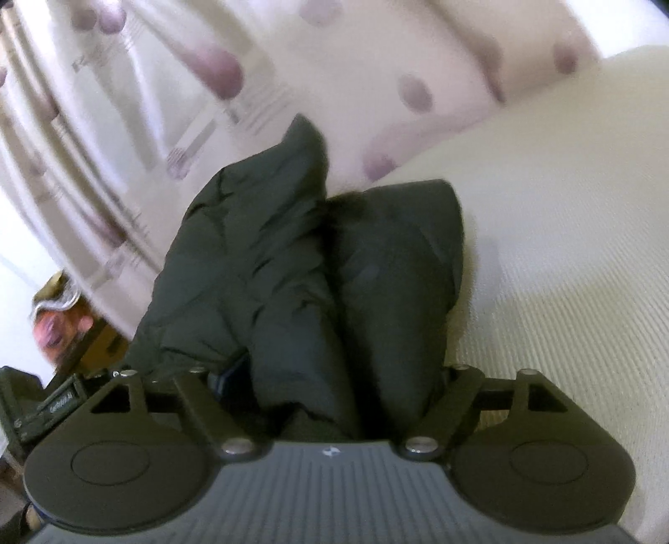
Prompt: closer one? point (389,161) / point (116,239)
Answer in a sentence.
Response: Of point (389,161) and point (116,239), the camera is closer to point (389,161).

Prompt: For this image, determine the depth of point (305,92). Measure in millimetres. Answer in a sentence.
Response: In camera coordinates, point (305,92) has a depth of 465 millimetres.

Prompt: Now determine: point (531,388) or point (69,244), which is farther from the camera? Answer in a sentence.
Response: Checking point (531,388) against point (69,244), the farther from the camera turns out to be point (69,244).

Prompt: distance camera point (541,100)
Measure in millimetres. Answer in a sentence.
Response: Along the camera's viewing axis, point (541,100) is 340 millimetres out.

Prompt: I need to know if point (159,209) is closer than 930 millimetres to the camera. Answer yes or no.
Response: yes

